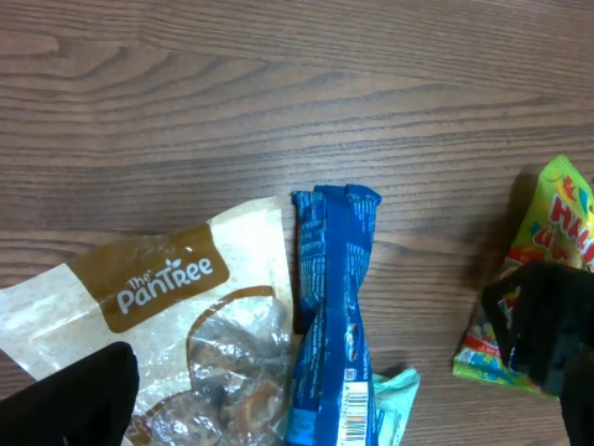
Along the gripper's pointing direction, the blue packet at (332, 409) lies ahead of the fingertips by three inches.
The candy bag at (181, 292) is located six inches from the end effector's fingertips.
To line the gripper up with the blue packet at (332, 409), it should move zero inches to the left and four inches down.
